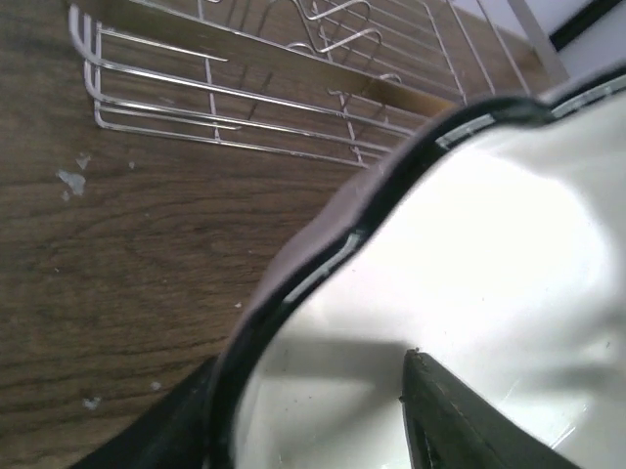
Q: Nearer to camera: point (531, 240), or point (39, 37)?
A: Point (531, 240)
Q: farther from camera: point (26, 25) than point (130, 21)? True or false?
A: True
Q: point (180, 400) further than 1 in from cam
True or false?
A: True
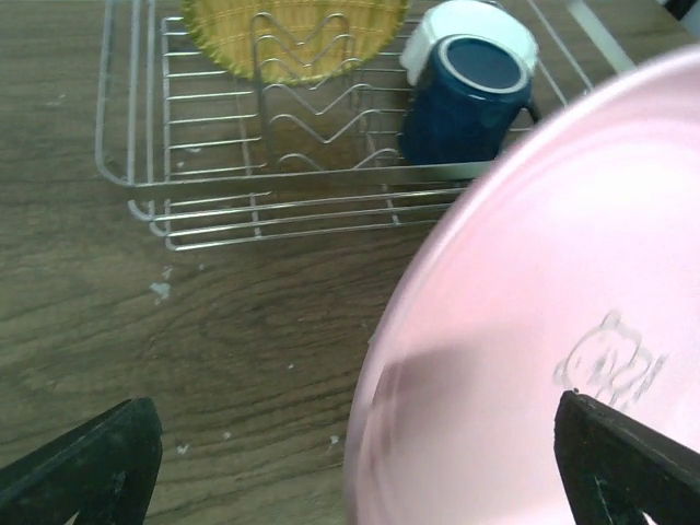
Q: Nearer to camera: point (78, 343), or point (638, 467)?
A: Point (638, 467)
Q: farther from camera: point (375, 23) than point (252, 357)? True or false?
A: True
Q: point (216, 265) further than 23 in from cam
True or false?
A: False
